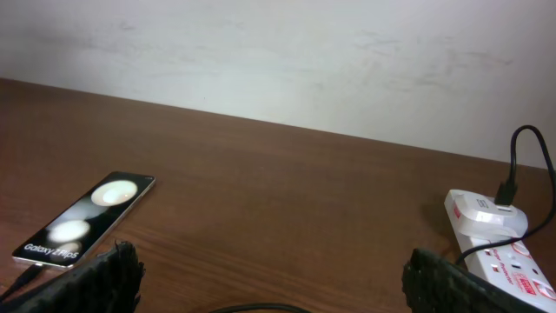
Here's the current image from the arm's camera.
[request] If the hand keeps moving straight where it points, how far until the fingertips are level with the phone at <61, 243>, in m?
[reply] 0.163 meters
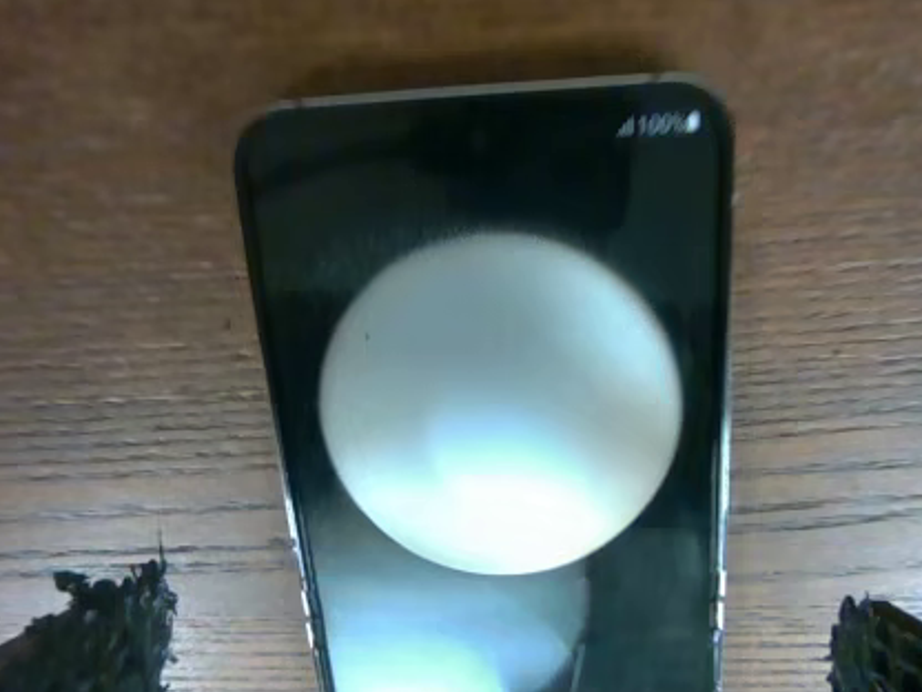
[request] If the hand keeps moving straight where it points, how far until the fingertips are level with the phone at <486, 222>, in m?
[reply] 0.032 meters
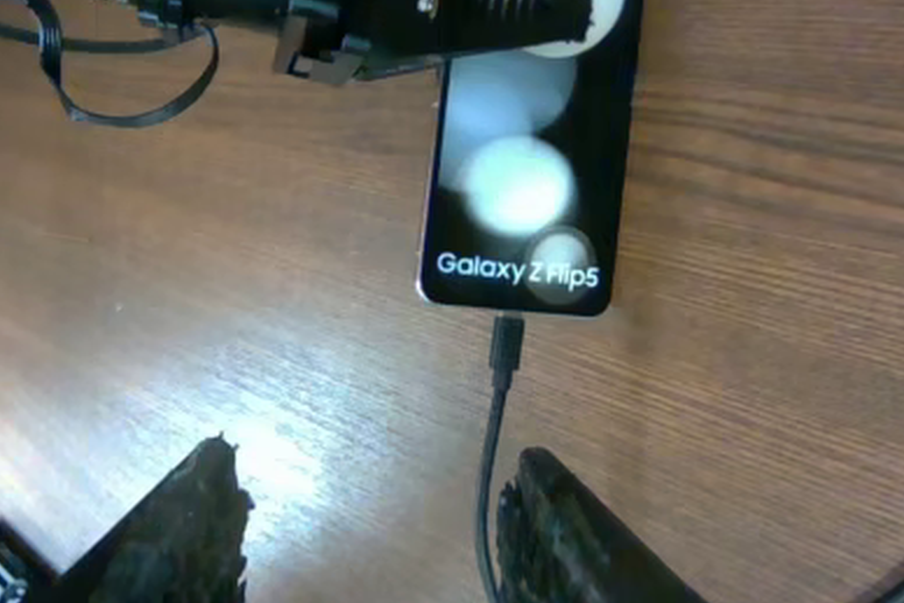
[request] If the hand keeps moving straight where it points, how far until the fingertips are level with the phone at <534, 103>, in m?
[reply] 0.186 meters
